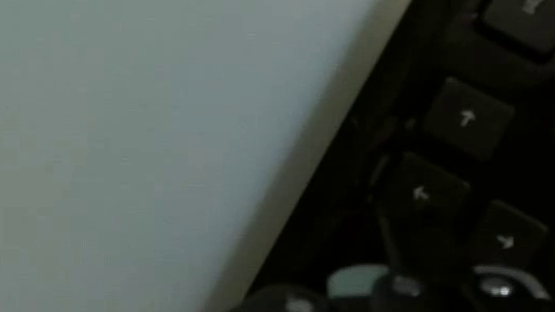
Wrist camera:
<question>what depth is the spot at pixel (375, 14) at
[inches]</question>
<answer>7.5 in</answer>
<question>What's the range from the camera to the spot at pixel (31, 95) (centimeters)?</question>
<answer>19.9 cm</answer>
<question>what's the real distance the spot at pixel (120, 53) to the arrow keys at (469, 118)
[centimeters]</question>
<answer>8.8 cm</answer>
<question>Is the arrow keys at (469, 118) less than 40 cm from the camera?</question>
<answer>Yes</answer>
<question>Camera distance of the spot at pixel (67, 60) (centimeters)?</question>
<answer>19.7 cm</answer>
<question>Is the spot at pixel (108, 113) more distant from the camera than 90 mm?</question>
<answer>Yes</answer>
